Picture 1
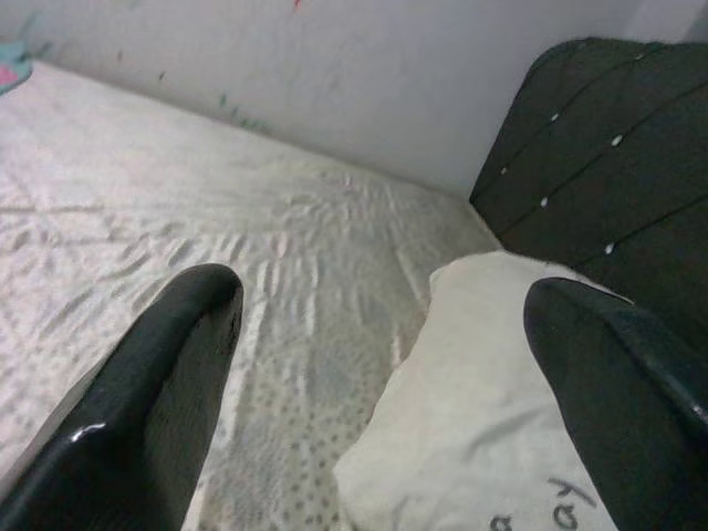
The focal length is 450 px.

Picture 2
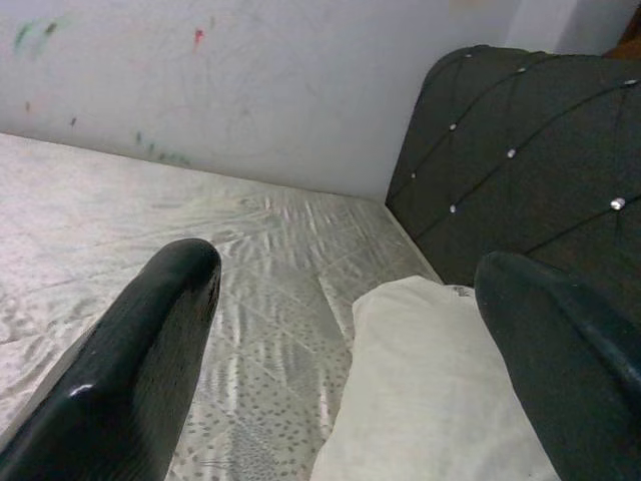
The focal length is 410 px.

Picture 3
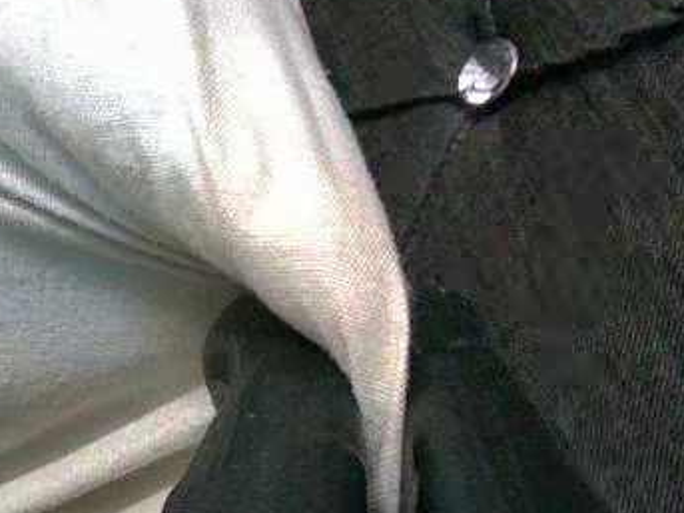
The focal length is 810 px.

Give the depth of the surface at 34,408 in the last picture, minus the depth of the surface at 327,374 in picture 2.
-0.526 meters.
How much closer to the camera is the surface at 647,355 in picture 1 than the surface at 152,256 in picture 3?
0.024 meters.
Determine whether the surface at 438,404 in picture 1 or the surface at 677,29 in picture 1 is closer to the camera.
The surface at 438,404 in picture 1.
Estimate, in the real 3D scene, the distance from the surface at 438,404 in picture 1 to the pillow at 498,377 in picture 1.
Approximately 0.061 meters.
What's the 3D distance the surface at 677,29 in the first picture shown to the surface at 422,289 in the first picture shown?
Approximately 0.917 meters.
